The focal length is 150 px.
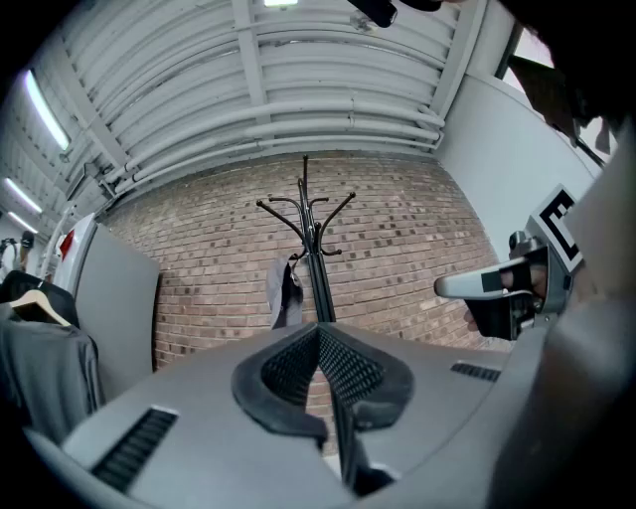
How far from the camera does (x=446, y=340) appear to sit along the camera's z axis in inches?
24.84

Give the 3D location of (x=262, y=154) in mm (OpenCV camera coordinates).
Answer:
(-543, -961, 1266)

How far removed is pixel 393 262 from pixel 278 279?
26.13 inches

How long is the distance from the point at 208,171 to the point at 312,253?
59.20 inches

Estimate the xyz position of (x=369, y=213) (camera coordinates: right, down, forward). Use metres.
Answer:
(0.345, -0.269, 0.974)

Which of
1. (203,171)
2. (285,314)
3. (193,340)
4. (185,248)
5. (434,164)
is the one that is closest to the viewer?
(285,314)

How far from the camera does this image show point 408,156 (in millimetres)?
1383

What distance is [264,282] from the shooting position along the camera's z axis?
0.756 m

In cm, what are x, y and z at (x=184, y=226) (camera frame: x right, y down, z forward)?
(-101.1, -20.0, 90.1)

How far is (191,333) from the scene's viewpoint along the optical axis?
2.014ft

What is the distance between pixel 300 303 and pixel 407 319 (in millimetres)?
593

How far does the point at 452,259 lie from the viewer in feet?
2.773

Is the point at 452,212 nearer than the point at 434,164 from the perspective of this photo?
Yes

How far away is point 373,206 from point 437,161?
1.452 m

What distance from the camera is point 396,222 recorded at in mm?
953

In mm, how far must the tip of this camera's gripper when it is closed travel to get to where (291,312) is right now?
431

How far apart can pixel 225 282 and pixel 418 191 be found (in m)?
1.607

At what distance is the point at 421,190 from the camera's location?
3.698 feet

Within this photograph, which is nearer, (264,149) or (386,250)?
(386,250)

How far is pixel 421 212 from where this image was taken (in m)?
1.011

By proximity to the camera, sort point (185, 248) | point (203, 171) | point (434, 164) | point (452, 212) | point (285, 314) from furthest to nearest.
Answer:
point (434, 164)
point (203, 171)
point (452, 212)
point (185, 248)
point (285, 314)

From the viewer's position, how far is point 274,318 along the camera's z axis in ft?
1.384

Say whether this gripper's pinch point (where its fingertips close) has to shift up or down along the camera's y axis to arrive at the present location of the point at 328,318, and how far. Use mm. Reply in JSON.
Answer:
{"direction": "down", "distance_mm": 139}

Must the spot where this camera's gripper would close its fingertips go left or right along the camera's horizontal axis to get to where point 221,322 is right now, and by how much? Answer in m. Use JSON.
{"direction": "left", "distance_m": 0.511}

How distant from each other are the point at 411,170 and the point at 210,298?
195.2 centimetres

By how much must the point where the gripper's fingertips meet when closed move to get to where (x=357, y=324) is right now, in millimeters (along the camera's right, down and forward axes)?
(182, 300, 572)

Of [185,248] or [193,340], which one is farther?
[185,248]
